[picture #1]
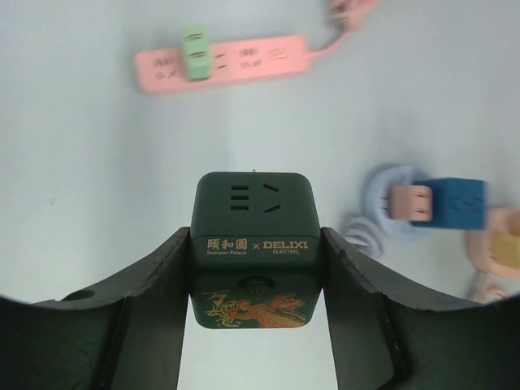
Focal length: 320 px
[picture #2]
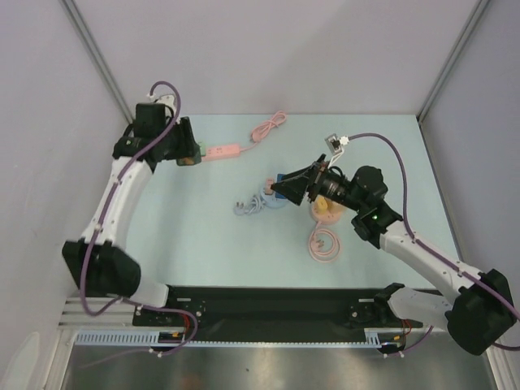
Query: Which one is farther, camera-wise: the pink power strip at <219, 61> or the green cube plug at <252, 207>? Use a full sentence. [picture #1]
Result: As for the pink power strip at <219, 61> and the green cube plug at <252, 207>, the farther away is the pink power strip.
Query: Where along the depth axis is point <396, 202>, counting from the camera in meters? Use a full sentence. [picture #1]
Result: The range from the camera to point <396, 202> is 0.386 m.
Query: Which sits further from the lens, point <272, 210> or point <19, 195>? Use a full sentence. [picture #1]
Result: Between point <19, 195> and point <272, 210>, the one lying at greater depth is point <19, 195>.
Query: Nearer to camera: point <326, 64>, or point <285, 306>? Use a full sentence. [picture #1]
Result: Measured from the camera, the closer of point <326, 64> and point <285, 306> is point <285, 306>.
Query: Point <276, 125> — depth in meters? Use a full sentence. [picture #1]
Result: In camera coordinates, point <276, 125> has a depth of 0.399 m.
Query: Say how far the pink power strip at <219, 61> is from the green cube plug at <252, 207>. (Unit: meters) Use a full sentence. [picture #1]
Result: In the real scene, the pink power strip at <219, 61> and the green cube plug at <252, 207> are separated by 0.277 m, point to point.
